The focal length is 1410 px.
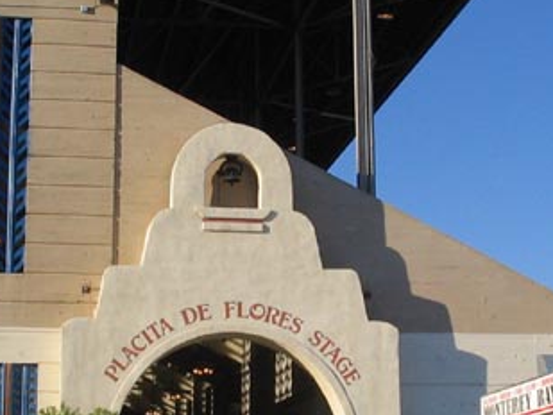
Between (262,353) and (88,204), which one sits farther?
(262,353)

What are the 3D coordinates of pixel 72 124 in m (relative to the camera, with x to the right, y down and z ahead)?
(-4.29, -1.75, 29.57)

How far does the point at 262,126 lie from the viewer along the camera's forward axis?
1889 inches

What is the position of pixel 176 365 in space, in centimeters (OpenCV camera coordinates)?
(-312, 493, 4391)

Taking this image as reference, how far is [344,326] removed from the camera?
28.3 m

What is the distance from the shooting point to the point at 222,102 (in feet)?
159

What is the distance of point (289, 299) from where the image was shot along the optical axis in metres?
28.2

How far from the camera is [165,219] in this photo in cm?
2822

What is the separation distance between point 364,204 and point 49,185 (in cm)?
685

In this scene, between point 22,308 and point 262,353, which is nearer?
point 22,308

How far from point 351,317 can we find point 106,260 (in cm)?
514

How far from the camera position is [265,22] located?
133ft

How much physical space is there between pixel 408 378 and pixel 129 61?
1900cm

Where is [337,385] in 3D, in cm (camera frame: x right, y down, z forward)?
(121, 354, 2806)

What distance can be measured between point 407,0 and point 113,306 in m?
16.9

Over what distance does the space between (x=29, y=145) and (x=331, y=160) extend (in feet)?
85.7

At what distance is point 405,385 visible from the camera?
29.6 meters

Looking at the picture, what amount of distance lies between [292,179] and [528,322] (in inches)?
235

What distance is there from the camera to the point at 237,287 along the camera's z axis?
2809cm

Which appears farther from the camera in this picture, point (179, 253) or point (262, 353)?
point (262, 353)

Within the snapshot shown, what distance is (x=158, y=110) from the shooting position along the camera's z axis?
29995mm
